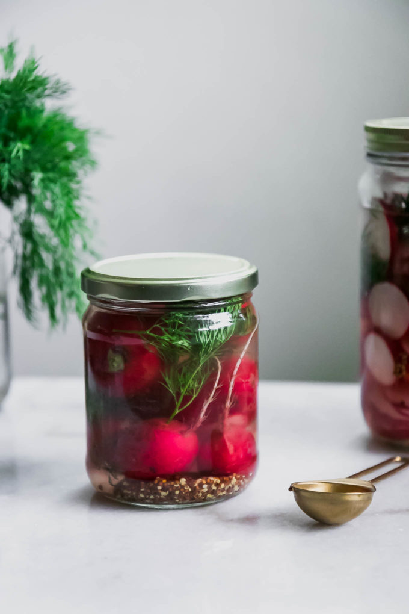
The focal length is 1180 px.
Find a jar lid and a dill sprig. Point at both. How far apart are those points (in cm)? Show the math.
Jar lid: pixel (169, 277), depth ≈ 54.2 cm
Dill sprig: pixel (193, 345), depth ≈ 53.6 cm
Difference in the image plane ≈ 3.3 cm
Depth difference = 54.2 − 53.6 = 0.6 cm
Straight-line distance = √(difference in the image plane² + depth difference²) = √(3.3² + 0.6²) = 3.4 cm
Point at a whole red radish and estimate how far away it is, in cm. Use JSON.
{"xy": [157, 449], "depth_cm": 53.7}
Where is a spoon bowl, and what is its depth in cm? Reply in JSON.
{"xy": [333, 499], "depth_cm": 52.7}
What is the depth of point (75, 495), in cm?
58.0
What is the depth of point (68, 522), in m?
0.548
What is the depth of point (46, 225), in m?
0.703
